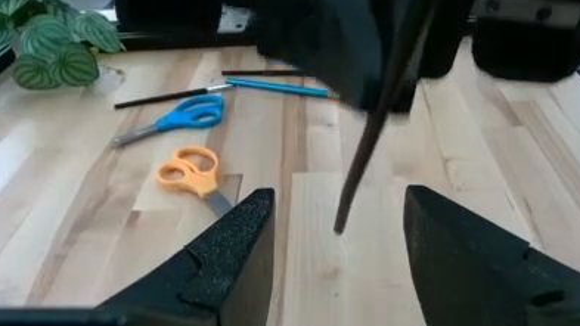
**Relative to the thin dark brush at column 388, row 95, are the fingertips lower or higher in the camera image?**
lower

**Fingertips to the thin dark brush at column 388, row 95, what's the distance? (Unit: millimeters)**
28 millimeters

